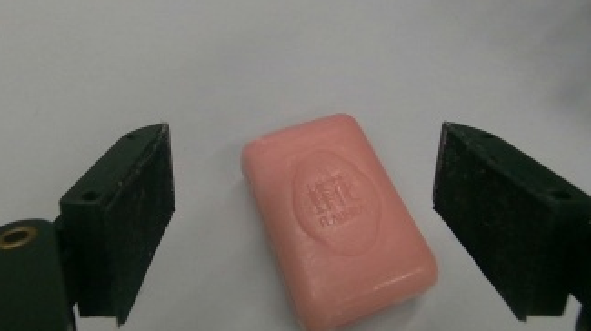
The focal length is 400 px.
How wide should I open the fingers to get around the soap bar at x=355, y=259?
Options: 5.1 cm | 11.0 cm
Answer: 5.1 cm
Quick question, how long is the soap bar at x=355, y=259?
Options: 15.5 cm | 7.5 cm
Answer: 7.5 cm
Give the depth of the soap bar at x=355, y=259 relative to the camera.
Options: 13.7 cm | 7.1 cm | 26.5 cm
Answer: 13.7 cm
